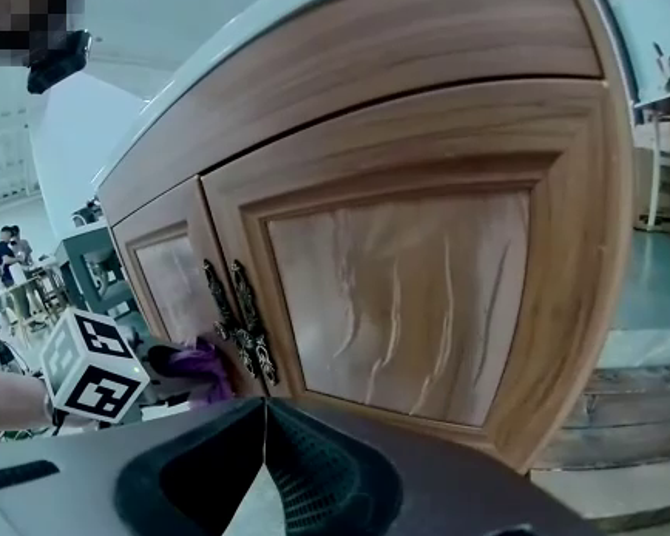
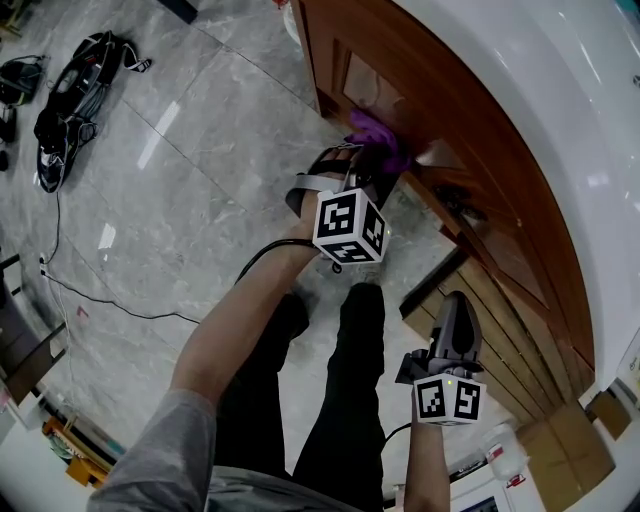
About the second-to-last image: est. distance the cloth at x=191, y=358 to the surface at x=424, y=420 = 10.3 in
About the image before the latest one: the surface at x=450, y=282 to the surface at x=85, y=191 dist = 145.4 in
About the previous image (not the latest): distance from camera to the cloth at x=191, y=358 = 9.3 in
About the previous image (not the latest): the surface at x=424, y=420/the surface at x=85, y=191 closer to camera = The surface at x=424, y=420
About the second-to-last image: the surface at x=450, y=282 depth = 5.7 in
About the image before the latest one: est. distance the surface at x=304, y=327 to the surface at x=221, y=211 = 4.9 in
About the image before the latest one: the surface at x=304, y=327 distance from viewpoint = 7.8 in
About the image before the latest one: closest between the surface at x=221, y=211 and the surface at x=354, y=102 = The surface at x=354, y=102
